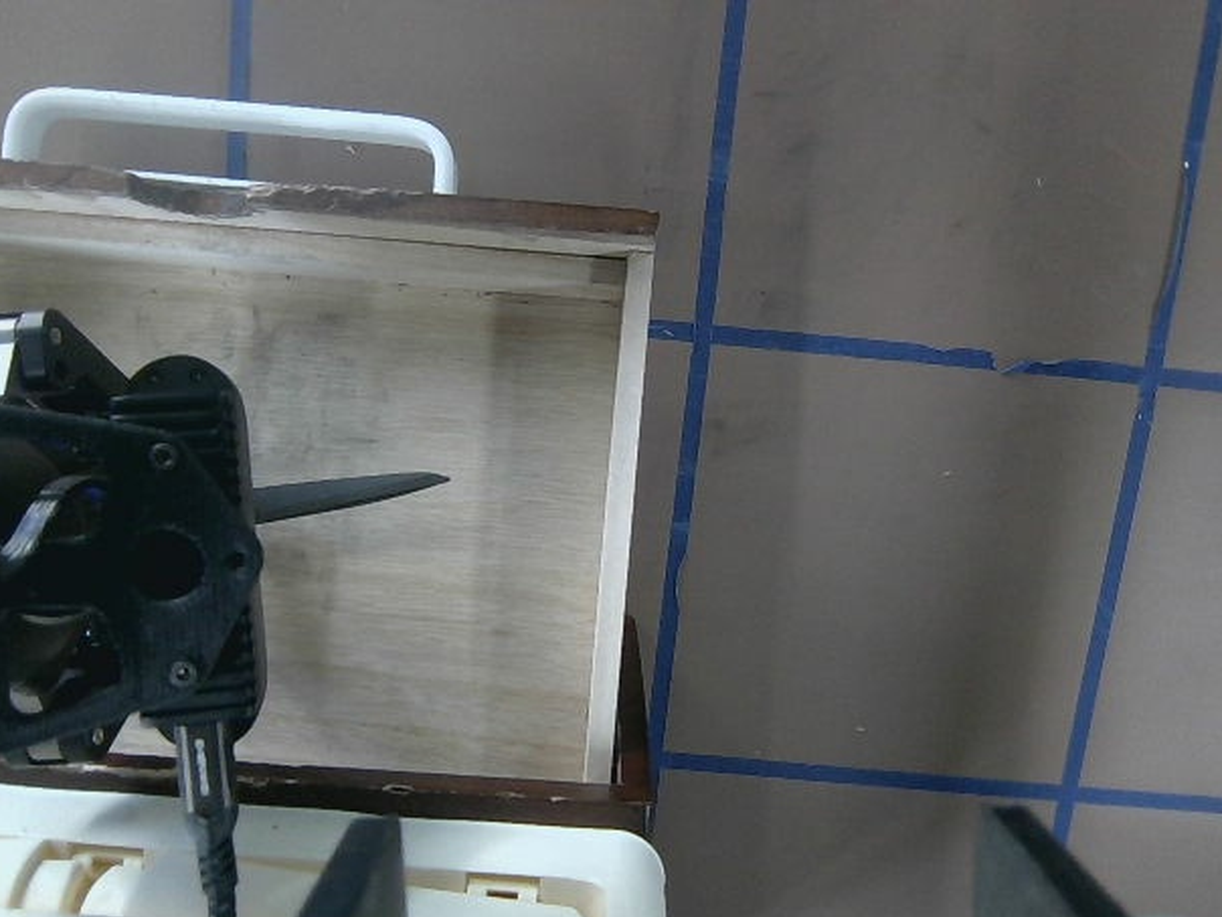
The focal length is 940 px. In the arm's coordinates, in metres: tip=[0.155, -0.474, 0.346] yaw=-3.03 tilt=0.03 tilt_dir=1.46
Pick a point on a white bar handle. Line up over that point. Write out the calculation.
White bar handle: pixel (45, 106)
Spot straight below the gripper: (642, 515)
Error right in the image ≈ -0.220 m
Error up in the image ≈ 0.179 m
Image right, in the arm's axes = (cos(yaw), sin(yaw)) = (cos(-3.03), sin(-3.03)) = (-0.994, -0.111)
Image up, in the arm's axes = (-sin(yaw), cos(yaw)) = (0.111, -0.994)
Move = error right × image right + error up × image up = -0.220 × (-0.994, -0.111) + 0.179 × (0.111, -0.994) = (0.239, -0.154) m
Target = tip + move = (0.155, -0.474) + (0.239, -0.154) = (0.394, -0.628) m
Length of the move = √(0.239² + (-0.154)²) = 0.284 m
Already lined up (within 0.02 m)? 0.284 ≥ 0.02, so no
